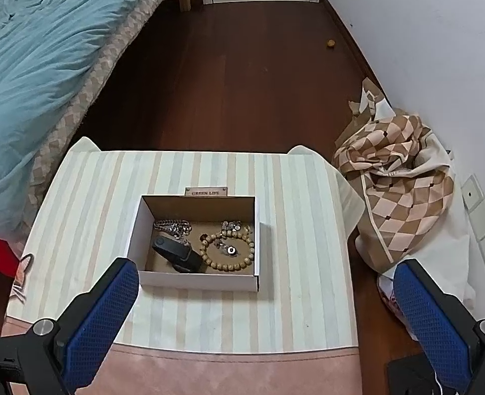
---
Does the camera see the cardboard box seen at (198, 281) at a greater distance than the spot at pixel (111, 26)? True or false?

false

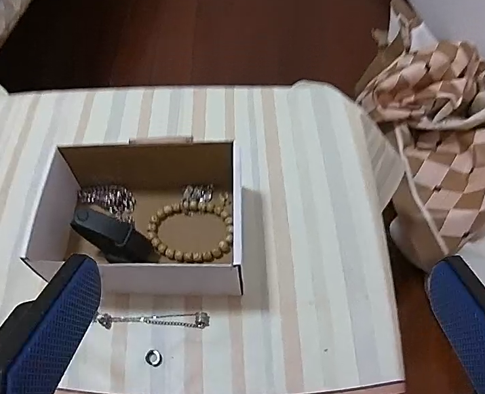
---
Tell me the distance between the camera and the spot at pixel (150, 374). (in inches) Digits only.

12.8

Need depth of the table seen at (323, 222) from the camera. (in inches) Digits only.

15.7

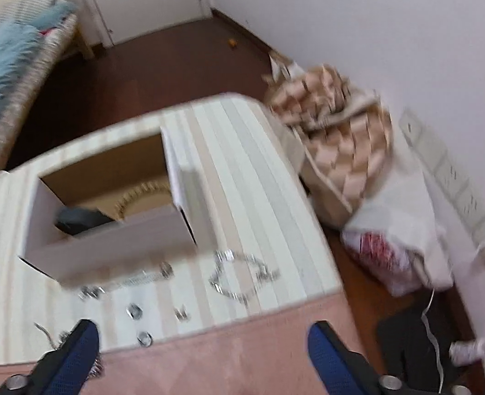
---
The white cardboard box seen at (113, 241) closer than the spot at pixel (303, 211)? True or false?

true

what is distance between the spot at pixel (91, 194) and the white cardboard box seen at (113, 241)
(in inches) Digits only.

5.2

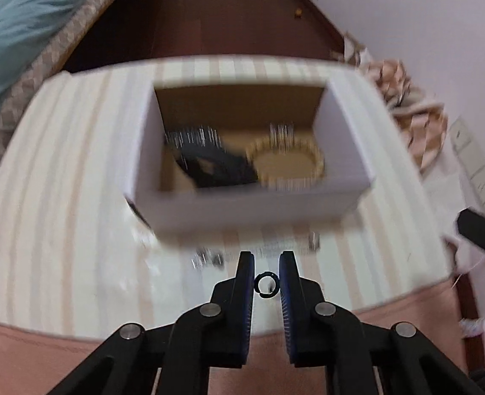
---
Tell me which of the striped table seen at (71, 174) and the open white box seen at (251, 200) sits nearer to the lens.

open white box

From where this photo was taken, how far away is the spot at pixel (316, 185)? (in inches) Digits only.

6.9

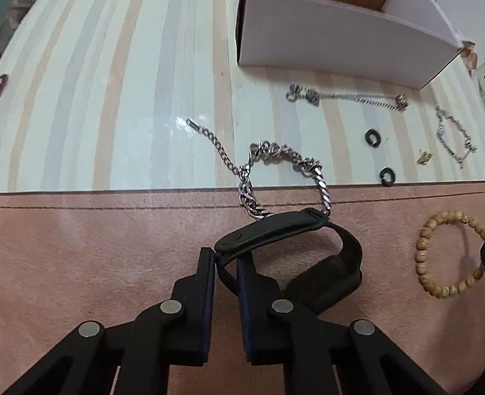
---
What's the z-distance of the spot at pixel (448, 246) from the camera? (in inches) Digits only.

6.7

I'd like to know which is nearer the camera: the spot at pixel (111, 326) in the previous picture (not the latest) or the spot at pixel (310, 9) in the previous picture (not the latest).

spot at pixel (111, 326) in the previous picture (not the latest)

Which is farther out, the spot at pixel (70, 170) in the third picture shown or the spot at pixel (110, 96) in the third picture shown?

spot at pixel (110, 96) in the third picture shown

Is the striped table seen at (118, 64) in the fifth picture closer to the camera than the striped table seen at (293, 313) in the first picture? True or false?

true

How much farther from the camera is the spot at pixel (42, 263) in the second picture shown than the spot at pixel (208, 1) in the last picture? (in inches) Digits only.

4.5

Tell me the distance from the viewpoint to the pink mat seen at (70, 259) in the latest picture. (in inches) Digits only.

5.7

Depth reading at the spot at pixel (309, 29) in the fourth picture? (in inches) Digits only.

50.3

